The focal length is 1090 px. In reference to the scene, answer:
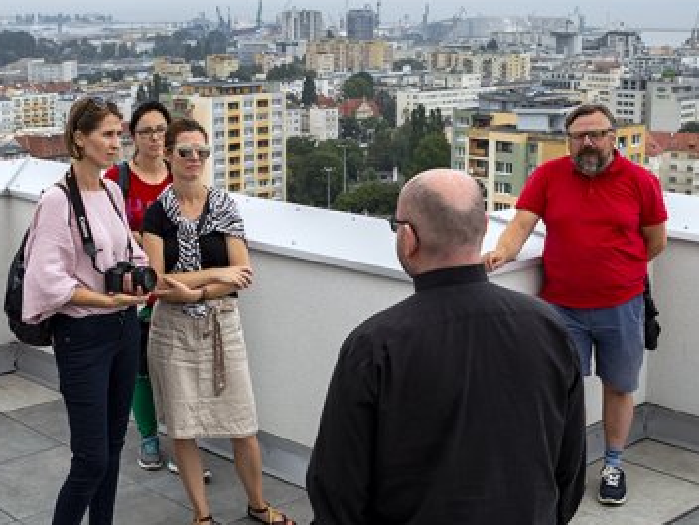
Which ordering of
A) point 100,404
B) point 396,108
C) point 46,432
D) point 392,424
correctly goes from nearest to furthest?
point 392,424
point 100,404
point 46,432
point 396,108

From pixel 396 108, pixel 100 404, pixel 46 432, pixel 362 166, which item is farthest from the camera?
pixel 396 108

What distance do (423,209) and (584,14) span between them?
22.1 meters

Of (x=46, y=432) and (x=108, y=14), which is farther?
(x=108, y=14)

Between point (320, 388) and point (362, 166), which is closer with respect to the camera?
point (320, 388)

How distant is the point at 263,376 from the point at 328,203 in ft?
3.13

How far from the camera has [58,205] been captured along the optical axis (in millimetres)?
3432

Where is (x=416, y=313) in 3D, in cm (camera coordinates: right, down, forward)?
(11, 9, 191)

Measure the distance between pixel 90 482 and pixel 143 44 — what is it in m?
15.1

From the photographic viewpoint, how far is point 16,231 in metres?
5.98

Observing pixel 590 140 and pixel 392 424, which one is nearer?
pixel 392 424

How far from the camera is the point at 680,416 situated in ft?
16.7

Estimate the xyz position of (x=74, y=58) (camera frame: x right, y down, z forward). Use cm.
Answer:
(-404, -299, 1562)

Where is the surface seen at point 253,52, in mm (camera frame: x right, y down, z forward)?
(-1703, -3672, 18982)

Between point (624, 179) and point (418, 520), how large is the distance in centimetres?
275

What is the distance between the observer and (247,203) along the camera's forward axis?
531 cm

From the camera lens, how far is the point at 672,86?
10222 millimetres

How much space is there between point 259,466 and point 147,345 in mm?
642

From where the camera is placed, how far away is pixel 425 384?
1880 millimetres

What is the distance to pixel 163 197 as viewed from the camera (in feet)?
13.0

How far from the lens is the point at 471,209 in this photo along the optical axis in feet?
6.35

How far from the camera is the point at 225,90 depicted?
32.9ft

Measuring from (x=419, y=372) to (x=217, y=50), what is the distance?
17107 mm
